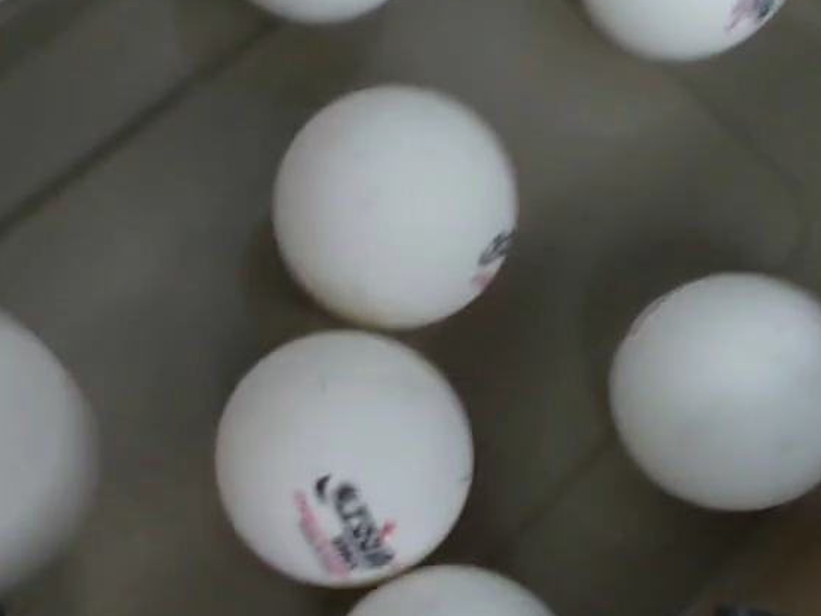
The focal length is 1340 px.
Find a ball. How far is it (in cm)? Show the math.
Location: (735, 391)
Endpoints: (737, 273), (737, 509)
Size in pixels = 509 − 273 = 236 px
Physical size ≈ 3.9 cm
Distance from the camera = focal length × physical size ÷ size in pixels = 1340 × 3.9 ÷ 236 = 22.1 cm
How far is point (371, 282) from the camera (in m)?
0.211
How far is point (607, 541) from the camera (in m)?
0.237
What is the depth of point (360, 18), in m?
0.257
